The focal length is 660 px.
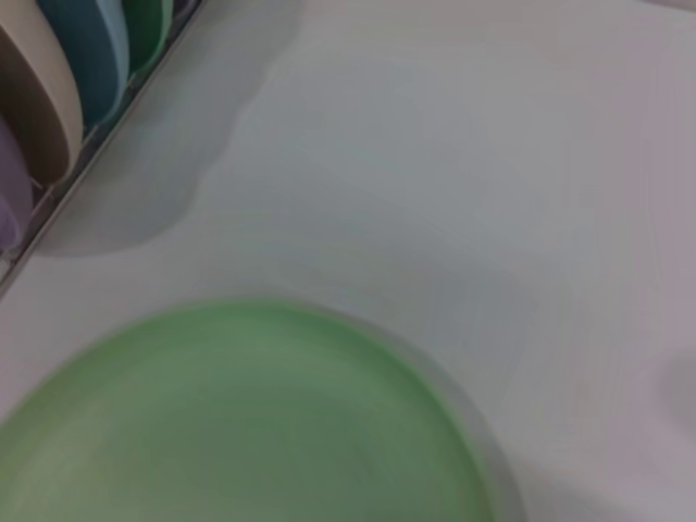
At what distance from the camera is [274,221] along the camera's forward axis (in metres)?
0.29

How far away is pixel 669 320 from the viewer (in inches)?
9.75

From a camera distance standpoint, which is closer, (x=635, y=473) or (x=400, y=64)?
(x=635, y=473)

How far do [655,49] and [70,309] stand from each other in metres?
0.29

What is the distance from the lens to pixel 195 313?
0.854 feet

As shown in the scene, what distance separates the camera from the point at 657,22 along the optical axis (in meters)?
0.31

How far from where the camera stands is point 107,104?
0.901ft

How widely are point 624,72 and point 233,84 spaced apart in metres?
0.18

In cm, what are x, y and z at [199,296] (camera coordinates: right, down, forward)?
(-6.6, 1.4, 27.9)

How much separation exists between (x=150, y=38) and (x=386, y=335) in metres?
0.16

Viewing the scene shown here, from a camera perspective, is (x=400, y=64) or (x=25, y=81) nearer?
(x=25, y=81)

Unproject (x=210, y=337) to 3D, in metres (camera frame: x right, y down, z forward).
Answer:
(-0.056, 0.029, 0.255)

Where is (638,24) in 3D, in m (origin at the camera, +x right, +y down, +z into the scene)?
(0.133, -0.112, 0.312)

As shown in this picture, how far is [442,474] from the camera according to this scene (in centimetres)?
22.5

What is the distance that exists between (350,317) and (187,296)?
71 mm

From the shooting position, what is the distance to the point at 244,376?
0.817ft

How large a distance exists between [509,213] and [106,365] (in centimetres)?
17.4

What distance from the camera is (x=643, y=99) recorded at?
29.4 cm

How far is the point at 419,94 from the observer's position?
311 mm

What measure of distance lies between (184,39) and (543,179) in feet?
0.65
